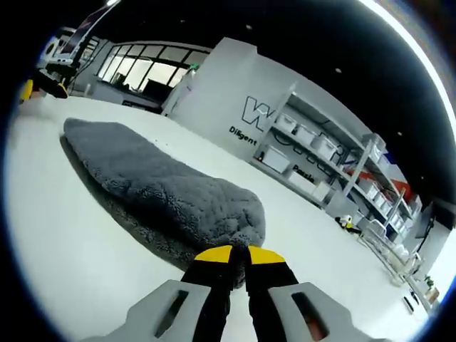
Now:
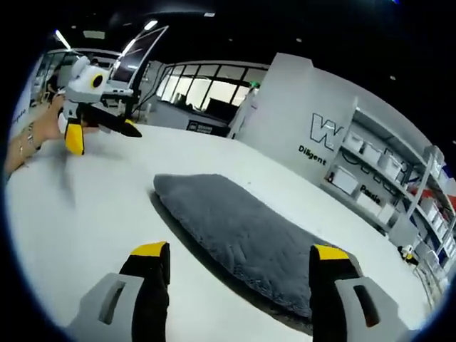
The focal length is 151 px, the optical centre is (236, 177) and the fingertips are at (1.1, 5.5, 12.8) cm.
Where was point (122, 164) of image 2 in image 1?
[49, 121]
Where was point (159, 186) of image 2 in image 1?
[67, 126]
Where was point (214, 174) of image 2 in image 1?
[115, 122]
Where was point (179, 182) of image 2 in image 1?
[81, 124]
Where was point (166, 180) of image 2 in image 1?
[72, 122]
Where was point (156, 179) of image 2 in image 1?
[65, 122]
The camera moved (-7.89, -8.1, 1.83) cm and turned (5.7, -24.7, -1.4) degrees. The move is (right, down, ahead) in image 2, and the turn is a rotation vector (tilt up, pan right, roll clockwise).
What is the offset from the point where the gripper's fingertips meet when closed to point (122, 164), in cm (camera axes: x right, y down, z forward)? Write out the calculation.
In image 1: (49, 121)
Lens distortion: too large to triangulate
Estimated depth: about 23.1 cm
Right of the camera: about -22.0 cm
Down from the camera: about -2.7 cm
From the fingertips = (right, down, depth) - fingertips = (-22.0, -2.7, 23.1) - (1.1, 5.5, 12.8) = (-23.1, -8.2, 10.3) cm
Would closing now pinch that exact spot? no
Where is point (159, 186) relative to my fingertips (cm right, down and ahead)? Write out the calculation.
In image 1: (67, 126)
Lens distortion: too large to triangulate
Estimated depth: about 20.0 cm
Right of the camera: about -11.2 cm
Down from the camera: about 1.2 cm
From the fingertips = (right, down, depth) - fingertips = (-11.2, 1.2, 20.0) - (1.1, 5.5, 12.8) = (-12.3, -4.3, 7.2) cm
Would closing now pinch that exact spot? no
